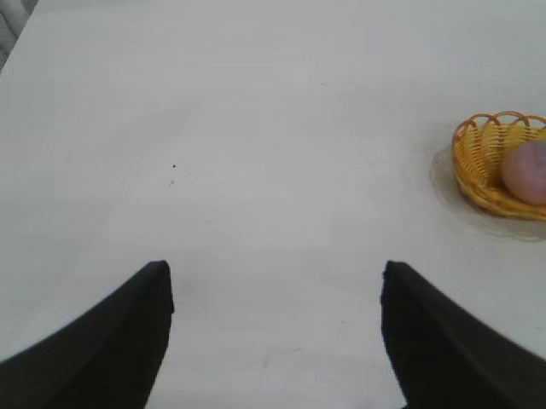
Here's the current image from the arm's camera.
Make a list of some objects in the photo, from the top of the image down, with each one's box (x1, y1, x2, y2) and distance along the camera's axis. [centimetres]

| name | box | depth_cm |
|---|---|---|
| yellow wicker basket | [452, 111, 546, 220] | 42.7 |
| purple round fruit | [502, 140, 546, 205] | 38.4 |

